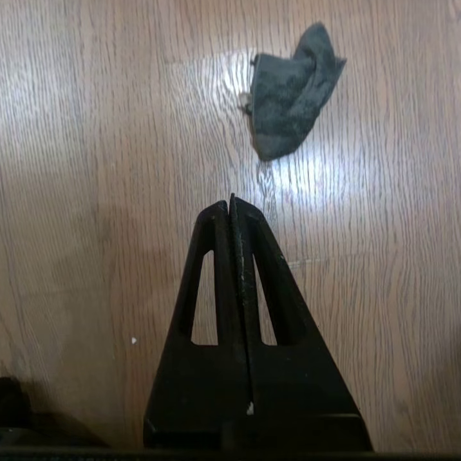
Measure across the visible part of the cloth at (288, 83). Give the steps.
Physical size ~ 10.4 cm
Opposite edges: (273, 55), (312, 128)
Size in pixels = sqrt((312 - 273)**2 + (128 - 55)**2) = 83 px
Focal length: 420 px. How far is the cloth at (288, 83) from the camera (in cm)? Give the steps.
Depth = focal length * physical size / size in pixels = 420 * 10.4 / 83 = 52.6 cm
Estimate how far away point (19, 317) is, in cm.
60.5
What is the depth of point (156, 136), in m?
0.577
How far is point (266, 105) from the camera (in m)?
0.519
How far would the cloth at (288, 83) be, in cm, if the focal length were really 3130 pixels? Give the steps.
Depth = focal length * physical size / size in pixels = 3130 * 10.4 / 83 = 392.2 cm
